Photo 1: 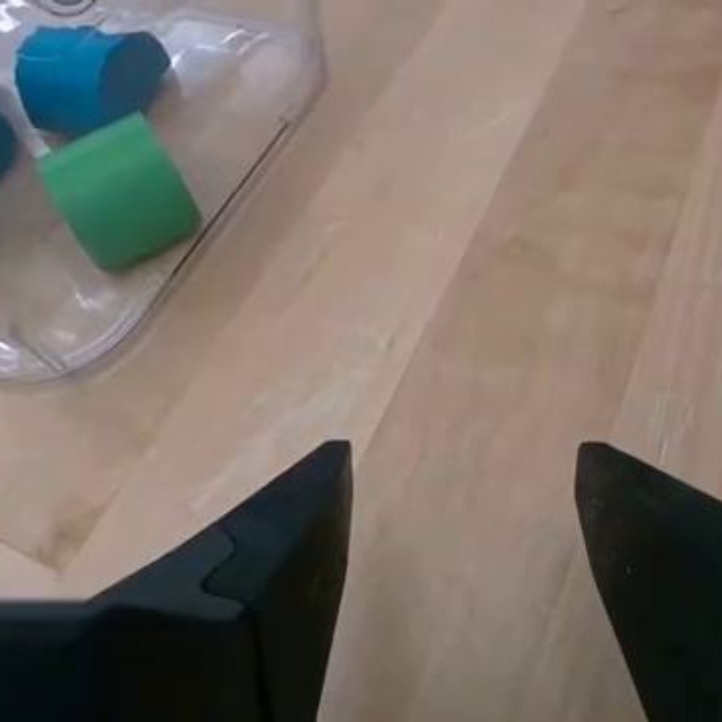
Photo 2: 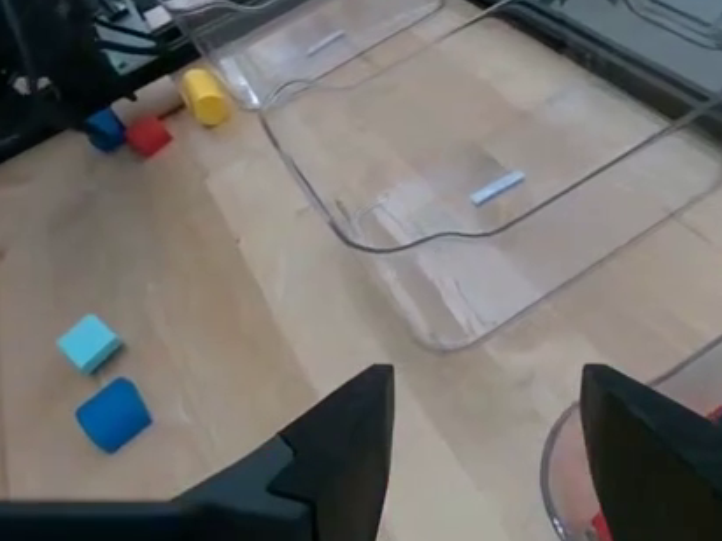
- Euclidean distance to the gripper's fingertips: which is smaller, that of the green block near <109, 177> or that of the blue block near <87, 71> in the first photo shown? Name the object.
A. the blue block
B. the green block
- B. the green block
